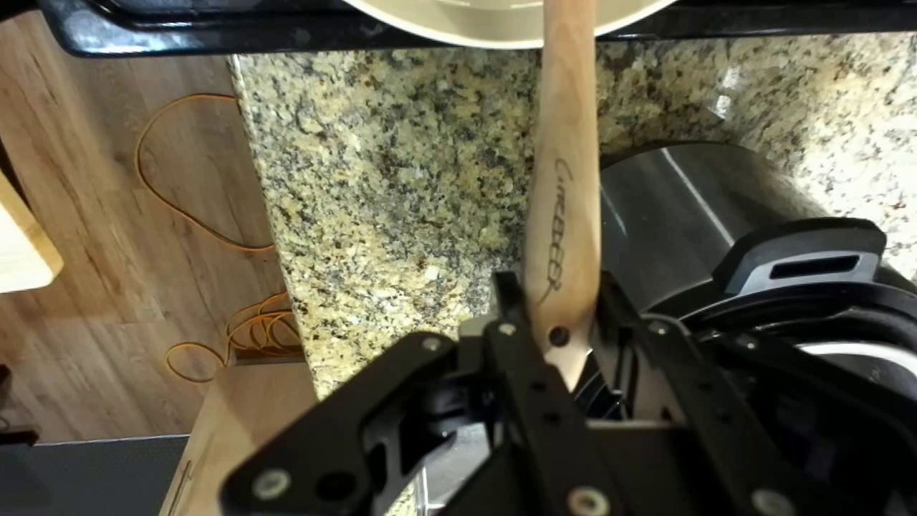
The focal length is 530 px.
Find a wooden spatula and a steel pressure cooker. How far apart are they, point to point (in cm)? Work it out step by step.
Wooden spatula: pixel (566, 180), depth: about 15.7 cm
Steel pressure cooker: pixel (660, 215), depth: about 31.8 cm
Gap across the image: about 8.9 cm
Depth gap = 31.8 - 15.7 = 16.1 cm
Total distance = sqrt(gap across the image^2 + depth gap^2) = sqrt(8.9^2 + 16.1^2) = 18.4 cm
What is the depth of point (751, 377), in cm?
11.6
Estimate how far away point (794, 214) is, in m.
0.30
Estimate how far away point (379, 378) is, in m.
0.11
